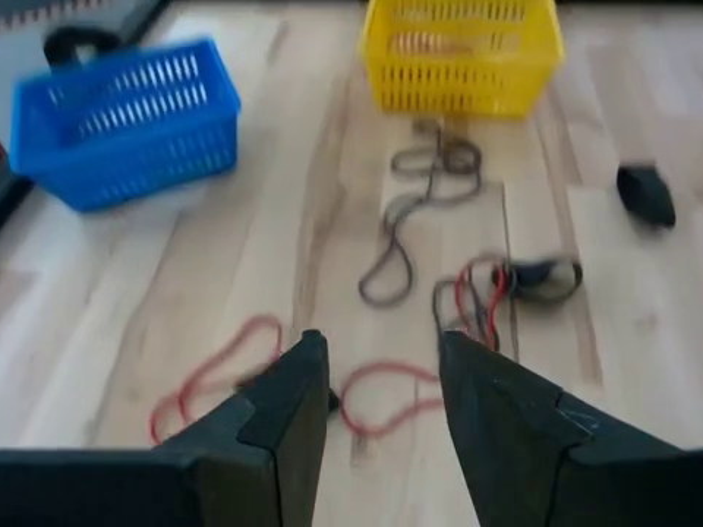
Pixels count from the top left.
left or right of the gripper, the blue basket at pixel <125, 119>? Left
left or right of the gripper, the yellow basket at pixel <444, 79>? Right
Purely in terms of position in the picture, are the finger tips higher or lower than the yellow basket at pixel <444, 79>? Lower
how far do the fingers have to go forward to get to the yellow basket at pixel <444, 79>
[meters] Approximately 0.301 meters
